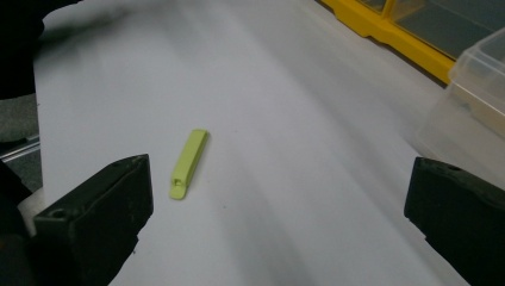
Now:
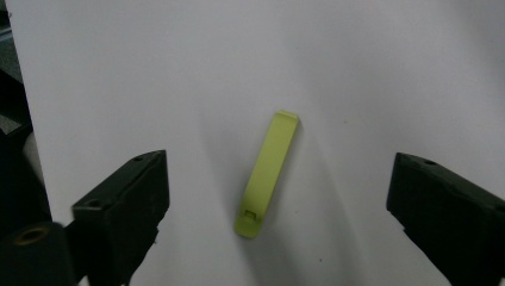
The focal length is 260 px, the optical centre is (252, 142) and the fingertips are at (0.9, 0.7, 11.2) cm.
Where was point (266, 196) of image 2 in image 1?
[185, 170]
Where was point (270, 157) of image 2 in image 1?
[188, 150]
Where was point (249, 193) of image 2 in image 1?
[176, 171]
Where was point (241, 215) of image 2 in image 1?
[171, 184]
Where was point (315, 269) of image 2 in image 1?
[222, 213]
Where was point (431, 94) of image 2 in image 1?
[283, 111]
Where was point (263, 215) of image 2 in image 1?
[185, 182]
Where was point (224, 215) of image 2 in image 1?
[162, 190]
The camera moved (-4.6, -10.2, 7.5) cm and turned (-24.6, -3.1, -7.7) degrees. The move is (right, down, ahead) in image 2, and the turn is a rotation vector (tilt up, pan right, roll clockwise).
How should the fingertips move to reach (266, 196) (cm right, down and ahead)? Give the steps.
In image 1: (185, 170)
Lens distortion: small
With the camera's turn undone = (185, 170) rotated by (24.6, 3.1, 7.7) degrees = (201, 47)
Parallax in y = 47 - 196 = -149 px
Pixels from centre = 47 - 142 = -95 px
Depth = (focal length × move down - pixels from centre × move ahead) / parallax = (260 × (-10.2) - (-95) × 7.5) / (-149) = (-2652 - (-712.5)) / (-149) = -1939.5 / (-149) = 13.0 cm
Right of the camera = (x - centre x) × depth / focal length = (266 - 252) × 13.0 / 260 = 0.7 cm
Down from the camera = (y - centre y) × depth / focal length = (196 - 142) × 13.0 / 260 = 2.7 cm
From the fingertips = (right, down, depth) - fingertips = (0.7, 2.7, 13.0) - (0.9, 0.7, 11.2) = (-0.2, 2.0, 1.8) cm
Is that point where the fingertips would close? no
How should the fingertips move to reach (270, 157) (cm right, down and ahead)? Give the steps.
In image 1: (188, 150)
Lens distortion: small
With the camera's turn undone = (188, 150) rotated by (24.6, 3.1, 7.7) degrees = (205, 25)
Parallax in y = 25 - 157 = -132 px
Pixels from centre = 25 - 142 = -117 px
Depth = (focal length × move down - pixels from centre × move ahead) / parallax = (260 × (-10.2) - (-117) × 7.5) / (-132) = (-2652 - (-877.5)) / (-132) = -1774.5 / (-132) = 13.4 cm
Right of the camera = (x - centre x) × depth / focal length = (270 - 252) × 13.4 / 260 = 0.9 cm
Down from the camera = (y - centre y) × depth / focal length = (157 - 142) × 13.4 / 260 = 0.8 cm
From the fingertips = (right, down, depth) - fingertips = (0.9, 0.8, 13.4) - (0.9, 0.7, 11.2) = (0.0, 0.1, 2.2) cm
Is that point where the fingertips would close? no
